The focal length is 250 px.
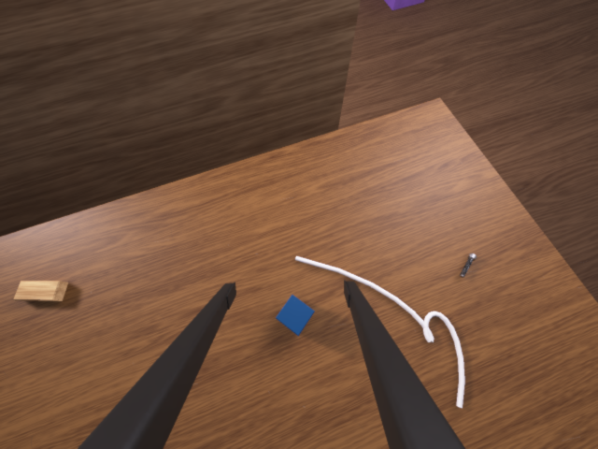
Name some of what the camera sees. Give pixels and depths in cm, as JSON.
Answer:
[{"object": "block", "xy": [295, 314], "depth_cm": 24.7}, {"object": "bolt", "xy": [467, 265], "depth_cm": 28.2}]

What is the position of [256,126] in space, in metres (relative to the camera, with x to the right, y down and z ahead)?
(-0.118, -0.272, 0.700)

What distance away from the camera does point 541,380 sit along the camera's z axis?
24.6 centimetres

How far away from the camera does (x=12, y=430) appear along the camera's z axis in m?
0.241

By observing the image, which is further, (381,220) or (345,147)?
(345,147)

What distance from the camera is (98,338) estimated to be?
0.883ft

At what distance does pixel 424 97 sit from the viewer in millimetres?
1461

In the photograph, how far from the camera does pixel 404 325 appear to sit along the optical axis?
26.7 cm

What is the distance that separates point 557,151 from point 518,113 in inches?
11.11

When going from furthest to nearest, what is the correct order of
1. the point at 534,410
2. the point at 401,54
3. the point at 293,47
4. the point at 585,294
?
1. the point at 401,54
2. the point at 293,47
3. the point at 585,294
4. the point at 534,410

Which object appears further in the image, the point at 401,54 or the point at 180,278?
the point at 401,54

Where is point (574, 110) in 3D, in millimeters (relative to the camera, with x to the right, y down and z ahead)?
(1535, -633, 1402)

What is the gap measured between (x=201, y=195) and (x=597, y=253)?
1659 mm

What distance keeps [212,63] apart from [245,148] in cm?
27.1

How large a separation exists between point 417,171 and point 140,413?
35.4 centimetres

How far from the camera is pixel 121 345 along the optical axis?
26.6 cm

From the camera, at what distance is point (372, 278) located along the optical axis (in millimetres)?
285

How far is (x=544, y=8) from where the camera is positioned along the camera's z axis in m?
1.721
